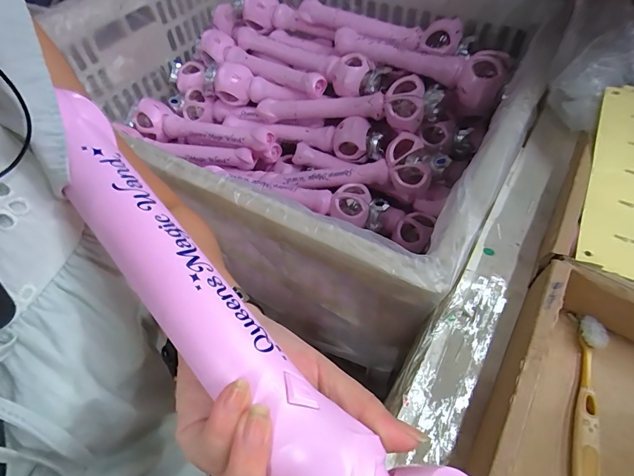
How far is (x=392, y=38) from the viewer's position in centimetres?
70.0

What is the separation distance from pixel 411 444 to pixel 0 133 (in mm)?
240

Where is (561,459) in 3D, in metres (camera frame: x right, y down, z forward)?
(0.166, 0.150, 0.249)

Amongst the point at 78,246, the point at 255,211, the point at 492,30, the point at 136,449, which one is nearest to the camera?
the point at 78,246

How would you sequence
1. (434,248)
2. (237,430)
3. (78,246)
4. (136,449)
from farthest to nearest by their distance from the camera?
(434,248), (136,449), (78,246), (237,430)

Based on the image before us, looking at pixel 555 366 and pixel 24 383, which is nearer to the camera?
pixel 24 383

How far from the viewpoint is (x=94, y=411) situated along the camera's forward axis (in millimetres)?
203

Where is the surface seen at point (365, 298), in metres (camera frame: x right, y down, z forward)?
(0.054, 0.067, 0.407)

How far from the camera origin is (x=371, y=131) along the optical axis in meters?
0.710

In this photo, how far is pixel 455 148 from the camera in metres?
0.696

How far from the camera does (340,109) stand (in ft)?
2.383

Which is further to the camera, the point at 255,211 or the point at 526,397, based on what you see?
the point at 255,211

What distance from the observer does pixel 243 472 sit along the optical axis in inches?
5.50

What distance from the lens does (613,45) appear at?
0.383 meters

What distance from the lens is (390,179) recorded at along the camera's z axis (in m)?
0.685

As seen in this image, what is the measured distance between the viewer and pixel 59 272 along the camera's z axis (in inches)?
7.76

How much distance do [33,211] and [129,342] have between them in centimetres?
9.0

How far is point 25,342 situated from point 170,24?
2.949 feet

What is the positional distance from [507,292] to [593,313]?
0.209 feet

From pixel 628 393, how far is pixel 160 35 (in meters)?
1.010

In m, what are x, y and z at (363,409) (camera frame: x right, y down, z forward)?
(0.022, 0.079, 0.169)

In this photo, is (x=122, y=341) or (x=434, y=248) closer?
(x=122, y=341)

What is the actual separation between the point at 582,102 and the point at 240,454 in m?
0.448
